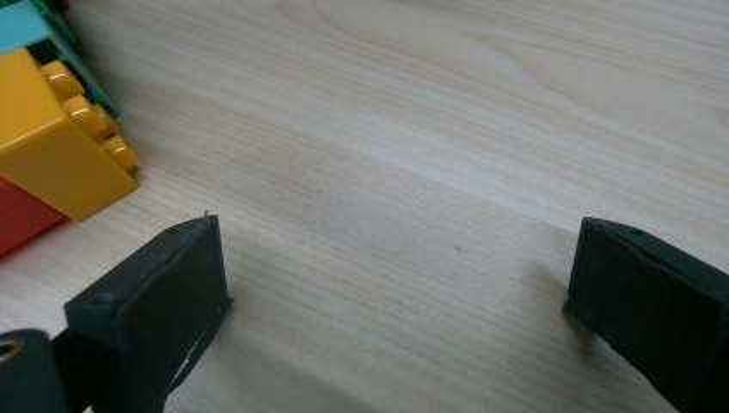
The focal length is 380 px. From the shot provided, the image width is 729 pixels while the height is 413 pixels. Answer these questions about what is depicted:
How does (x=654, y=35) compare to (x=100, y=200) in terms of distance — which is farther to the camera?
(x=654, y=35)

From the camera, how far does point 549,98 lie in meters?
0.129

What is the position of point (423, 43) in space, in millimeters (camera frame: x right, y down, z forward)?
(23, -62, 142)

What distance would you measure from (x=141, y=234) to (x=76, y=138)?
30mm

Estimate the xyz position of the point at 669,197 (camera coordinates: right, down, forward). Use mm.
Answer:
(91, -3, 110)

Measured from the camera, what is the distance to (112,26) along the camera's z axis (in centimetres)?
14.6

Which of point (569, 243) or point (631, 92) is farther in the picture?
point (631, 92)

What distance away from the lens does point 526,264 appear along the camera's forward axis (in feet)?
0.331

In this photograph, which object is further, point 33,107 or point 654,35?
point 654,35

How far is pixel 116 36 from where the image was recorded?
0.469 ft

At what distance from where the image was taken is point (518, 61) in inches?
5.42

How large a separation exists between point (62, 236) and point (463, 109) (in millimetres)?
127

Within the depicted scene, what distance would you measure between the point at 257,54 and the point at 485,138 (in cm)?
8.8

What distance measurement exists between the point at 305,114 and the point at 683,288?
106 mm

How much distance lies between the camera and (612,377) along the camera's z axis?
0.088 metres

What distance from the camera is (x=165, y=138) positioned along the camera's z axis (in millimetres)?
120

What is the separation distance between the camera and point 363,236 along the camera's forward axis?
0.343 feet

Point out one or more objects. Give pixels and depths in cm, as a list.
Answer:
- yellow brick (59, 143): 8.6 cm
